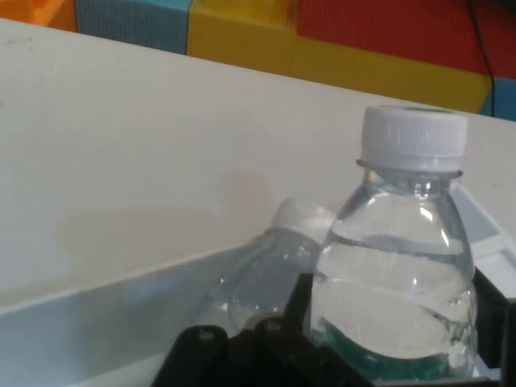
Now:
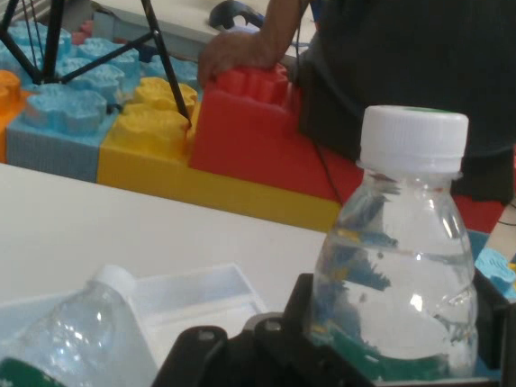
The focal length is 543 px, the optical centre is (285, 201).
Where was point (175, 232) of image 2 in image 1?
[320, 127]
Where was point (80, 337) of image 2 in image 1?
hidden
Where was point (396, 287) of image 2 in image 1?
moved
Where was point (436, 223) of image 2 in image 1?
moved
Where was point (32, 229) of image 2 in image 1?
[139, 126]
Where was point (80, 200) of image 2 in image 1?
[192, 82]
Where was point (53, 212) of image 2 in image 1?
[161, 101]
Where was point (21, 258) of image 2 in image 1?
[131, 169]
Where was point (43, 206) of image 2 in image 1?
[147, 92]
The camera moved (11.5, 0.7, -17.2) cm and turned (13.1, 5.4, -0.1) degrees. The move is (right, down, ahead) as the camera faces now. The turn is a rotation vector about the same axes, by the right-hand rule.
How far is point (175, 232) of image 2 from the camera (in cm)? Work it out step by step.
In image 1: (320, 127)
Lens distortion: small
With the camera's turn undone = (320, 127) rotated by (-13.1, -5.4, 0.1) degrees = (269, 252)
Disparity in x = 269 - 175 = 94 px
Pixels from centre = 269 - 285 = -16 px
Depth = (focal length · move right - pixels from centre · move ahead) / disparity = (543 · 11.5 - (-16) · (-17.2)) / 94 = (6244.5 - 275.2) / 94 = 5969.3 / 94 = 63.5 cm
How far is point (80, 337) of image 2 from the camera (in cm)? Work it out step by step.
In image 1: hidden, so can't triangulate
Depth ≈ 37.2 cm
